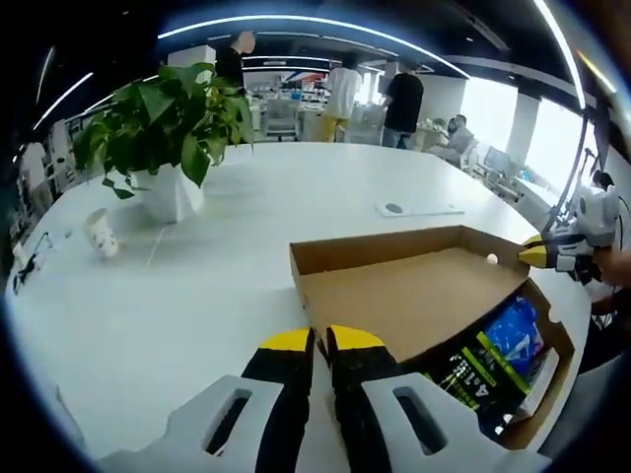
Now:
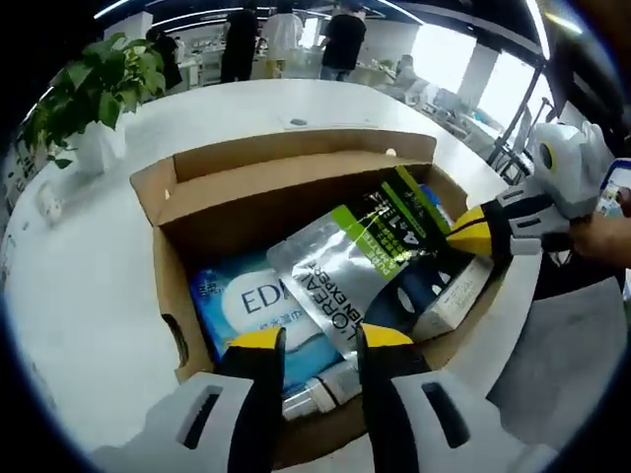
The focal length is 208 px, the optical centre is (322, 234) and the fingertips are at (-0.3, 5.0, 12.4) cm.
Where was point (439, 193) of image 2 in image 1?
[532, 305]
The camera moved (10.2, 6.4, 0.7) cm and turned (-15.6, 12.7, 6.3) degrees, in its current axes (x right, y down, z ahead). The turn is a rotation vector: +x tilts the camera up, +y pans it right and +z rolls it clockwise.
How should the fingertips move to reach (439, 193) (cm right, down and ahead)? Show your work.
Same point in image 1: (532, 305)
Lens distortion: too large to triangulate
Depth by eye ≈ 22.7 cm
Right of the camera ≈ 14.6 cm
Down from the camera ≈ -5.1 cm
Offset = (right, down, depth) - fingertips = (14.6, -5.1, 22.7) - (-0.3, 5.0, 12.4) = (14.9, -10.1, 10.3) cm
Is that point where the fingertips would close? no
